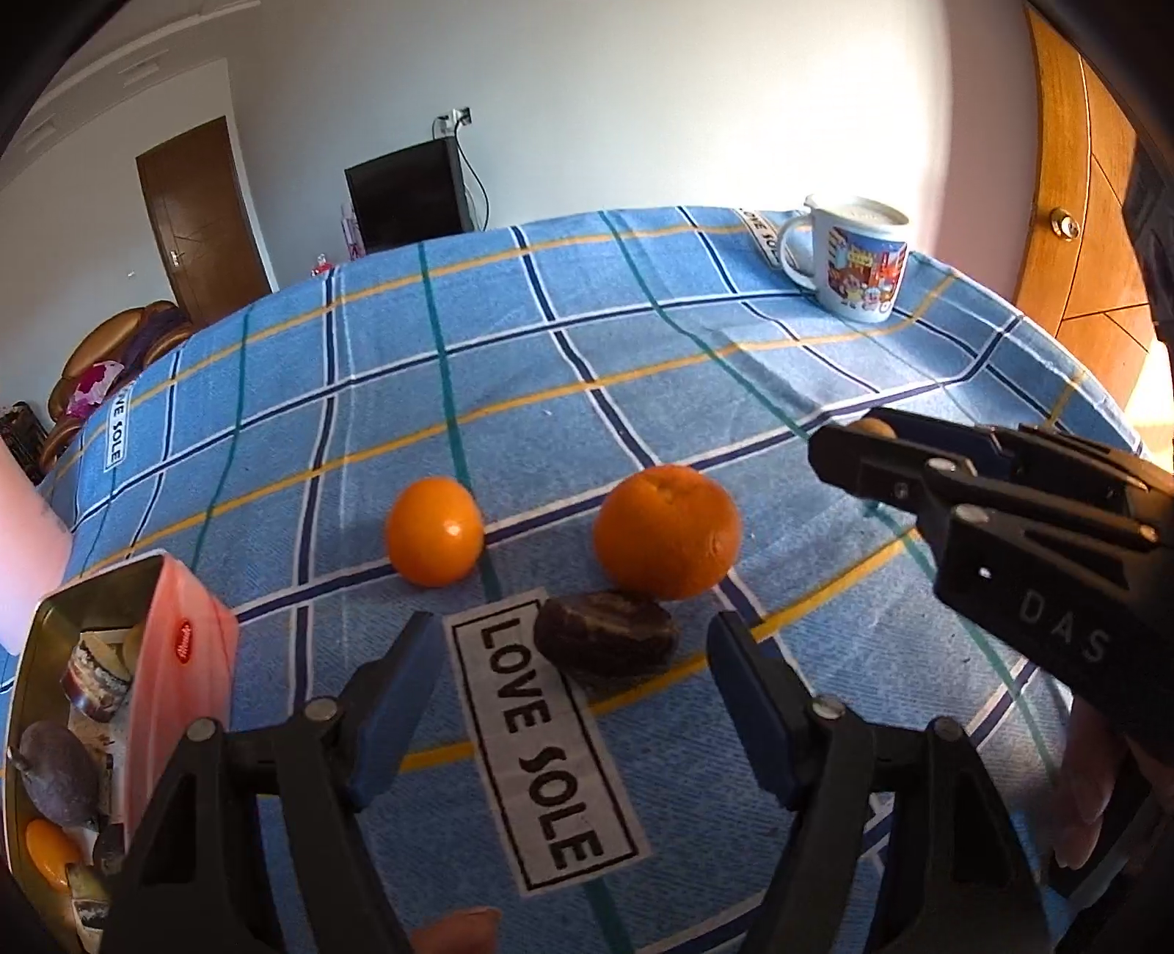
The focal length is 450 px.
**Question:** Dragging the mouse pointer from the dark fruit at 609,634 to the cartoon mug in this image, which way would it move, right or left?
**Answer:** right

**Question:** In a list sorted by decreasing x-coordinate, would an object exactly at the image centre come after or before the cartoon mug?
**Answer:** after

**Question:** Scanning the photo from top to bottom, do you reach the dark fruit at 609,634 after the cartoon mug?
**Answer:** yes

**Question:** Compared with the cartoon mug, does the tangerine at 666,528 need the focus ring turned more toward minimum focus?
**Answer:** yes

